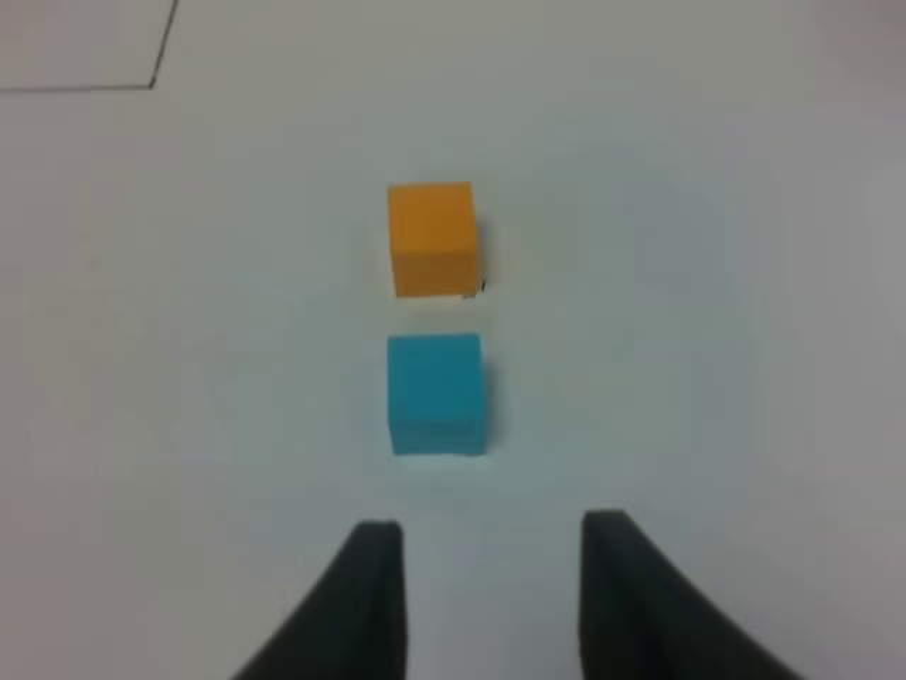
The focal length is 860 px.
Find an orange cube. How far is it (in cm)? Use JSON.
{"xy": [432, 216], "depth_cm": 40.6}
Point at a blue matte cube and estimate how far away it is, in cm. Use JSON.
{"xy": [435, 374], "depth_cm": 36.3}
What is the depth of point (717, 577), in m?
0.360
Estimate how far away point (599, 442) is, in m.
0.390
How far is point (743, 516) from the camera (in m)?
0.373
